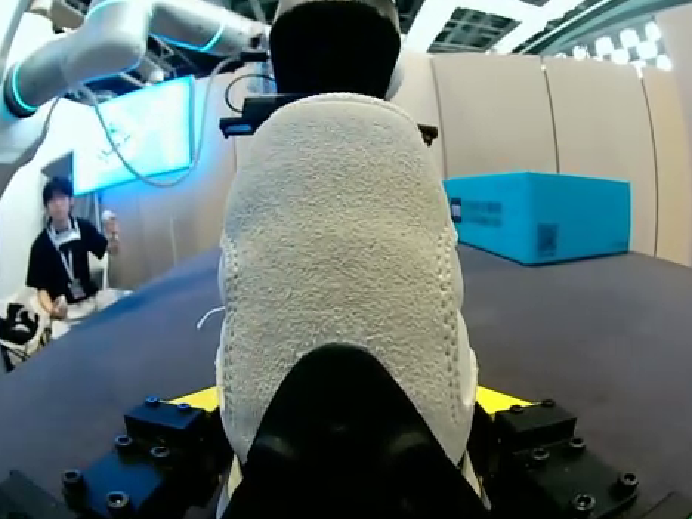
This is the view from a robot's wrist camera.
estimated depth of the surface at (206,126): 177.7 centimeters
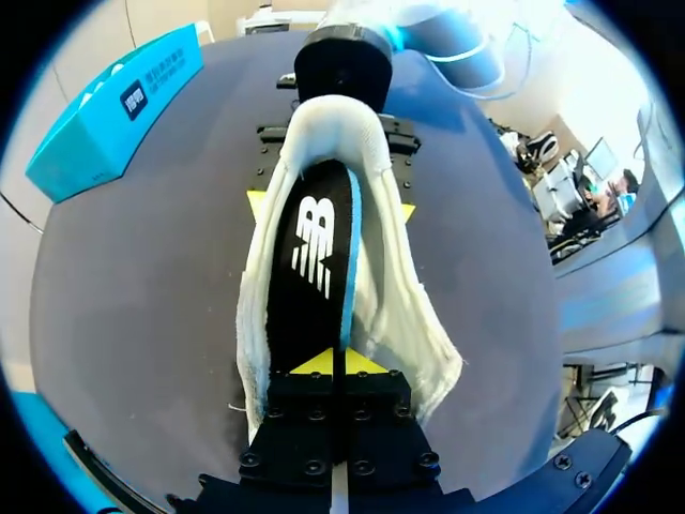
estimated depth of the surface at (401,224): 10.4 centimeters
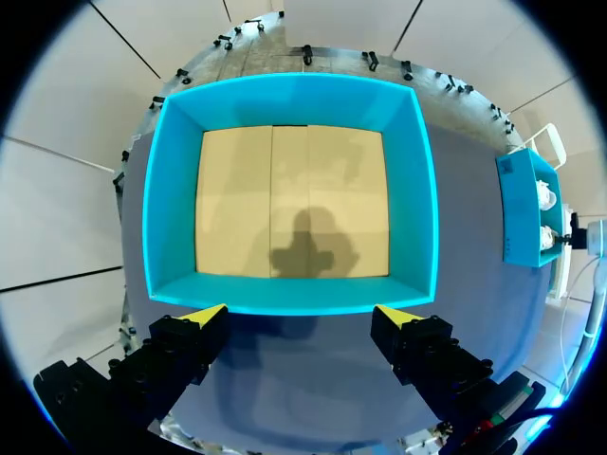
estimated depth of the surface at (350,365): 34.3 centimeters
